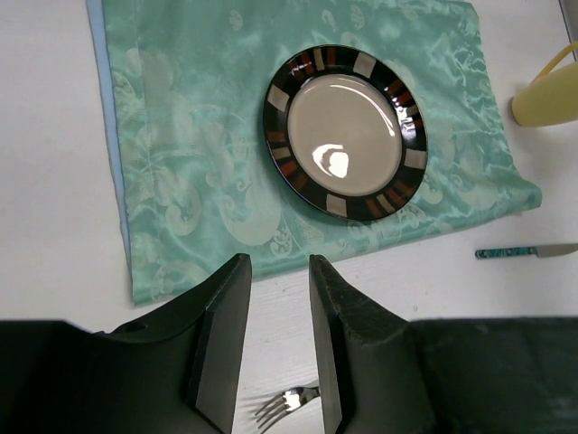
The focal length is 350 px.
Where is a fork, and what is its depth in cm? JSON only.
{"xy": [290, 400], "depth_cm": 37.2}
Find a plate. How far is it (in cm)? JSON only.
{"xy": [346, 137], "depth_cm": 44.0}
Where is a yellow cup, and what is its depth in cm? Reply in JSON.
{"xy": [548, 101], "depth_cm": 51.2}
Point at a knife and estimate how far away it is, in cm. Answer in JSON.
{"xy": [556, 249], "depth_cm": 55.1}
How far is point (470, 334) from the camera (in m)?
0.033
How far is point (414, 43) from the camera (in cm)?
50.8
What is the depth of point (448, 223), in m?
0.468
